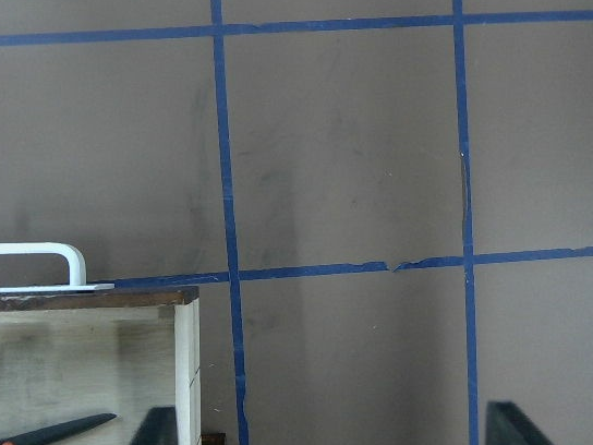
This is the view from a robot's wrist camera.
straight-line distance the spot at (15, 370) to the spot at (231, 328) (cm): 19.6
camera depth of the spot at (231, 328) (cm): 50.7
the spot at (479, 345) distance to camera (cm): 52.4
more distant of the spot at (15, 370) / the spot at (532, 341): spot at (532, 341)
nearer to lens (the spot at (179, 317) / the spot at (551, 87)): spot at (179, 317)
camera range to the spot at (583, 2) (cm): 51.3
